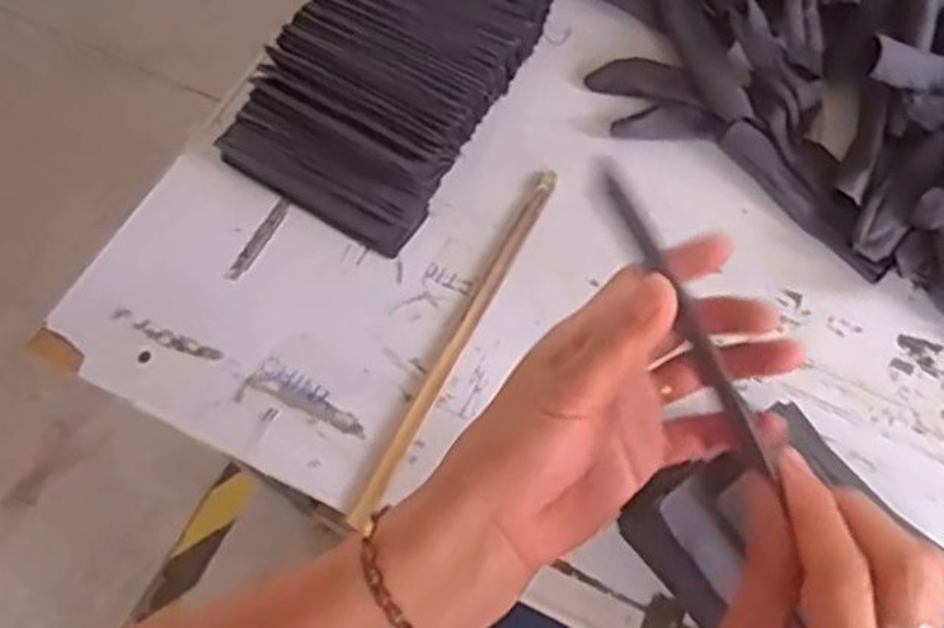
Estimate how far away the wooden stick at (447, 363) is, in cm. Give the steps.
Endpoints: (548, 171), (353, 529)
True size ~ 27.2 cm
Apparent size = sqrt((548 - 353)**2 + (529 - 171)**2) = 408 px
Focal length ~ 860 px
Distance = focal length * true size / apparent size = 860 * 27.2 / 408 = 57.3 cm
